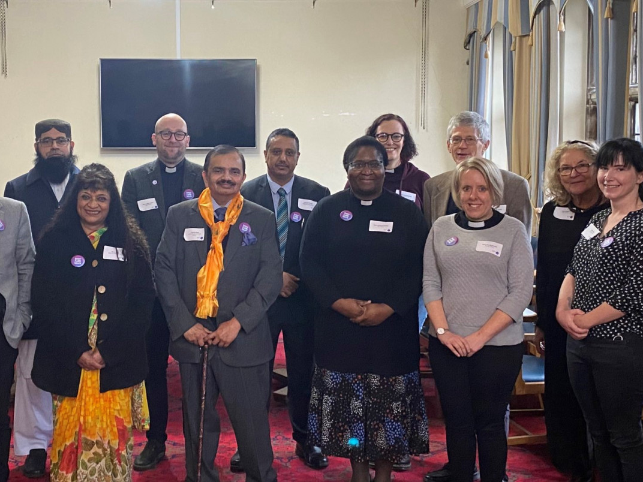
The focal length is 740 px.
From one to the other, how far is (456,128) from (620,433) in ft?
5.34

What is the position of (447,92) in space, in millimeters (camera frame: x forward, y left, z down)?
(7808, -1303, -1538)

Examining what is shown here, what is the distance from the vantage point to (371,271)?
121 inches

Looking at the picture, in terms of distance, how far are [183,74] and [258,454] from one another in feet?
16.9

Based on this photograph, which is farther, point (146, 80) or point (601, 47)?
point (146, 80)

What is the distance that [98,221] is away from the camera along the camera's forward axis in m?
2.93

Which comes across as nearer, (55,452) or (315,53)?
(55,452)

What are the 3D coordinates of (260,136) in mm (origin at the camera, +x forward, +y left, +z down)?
(7631, 628, -1078)

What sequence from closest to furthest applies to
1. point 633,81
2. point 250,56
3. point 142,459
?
point 142,459 < point 633,81 < point 250,56

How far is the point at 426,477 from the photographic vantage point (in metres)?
3.44

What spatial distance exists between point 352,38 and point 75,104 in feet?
9.50

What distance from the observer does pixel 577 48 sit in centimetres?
584

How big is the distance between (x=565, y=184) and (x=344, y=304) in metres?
1.08

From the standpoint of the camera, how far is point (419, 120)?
782cm

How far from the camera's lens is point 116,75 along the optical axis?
7.33m

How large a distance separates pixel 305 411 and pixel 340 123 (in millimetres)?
4521

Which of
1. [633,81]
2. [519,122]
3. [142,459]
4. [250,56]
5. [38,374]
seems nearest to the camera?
[38,374]

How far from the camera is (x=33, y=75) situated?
7284 millimetres

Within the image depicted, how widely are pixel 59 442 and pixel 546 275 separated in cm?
215

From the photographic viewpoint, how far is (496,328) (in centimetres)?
289

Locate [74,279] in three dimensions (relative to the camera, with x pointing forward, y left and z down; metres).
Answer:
(2.86, 0.97, 0.15)

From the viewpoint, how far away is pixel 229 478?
3.43 m
